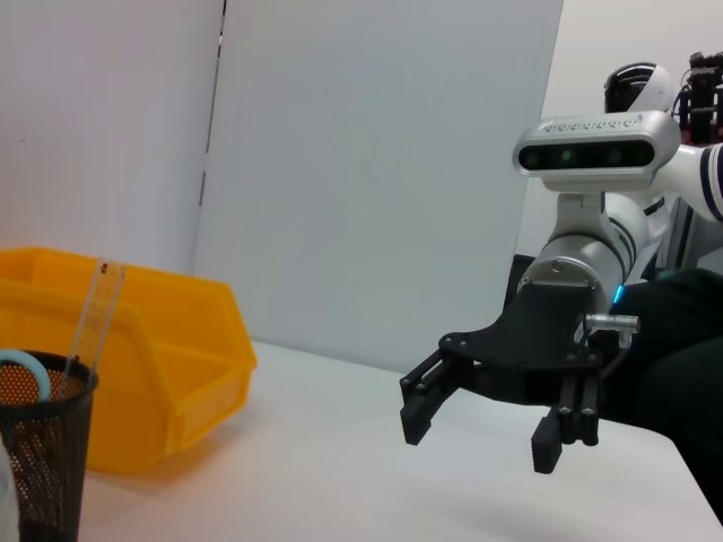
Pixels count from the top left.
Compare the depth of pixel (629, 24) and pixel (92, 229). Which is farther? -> Pixel (629, 24)
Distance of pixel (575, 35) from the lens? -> About 244.1 cm
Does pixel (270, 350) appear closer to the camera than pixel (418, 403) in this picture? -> No
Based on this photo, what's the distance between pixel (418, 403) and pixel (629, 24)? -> About 236.8 cm
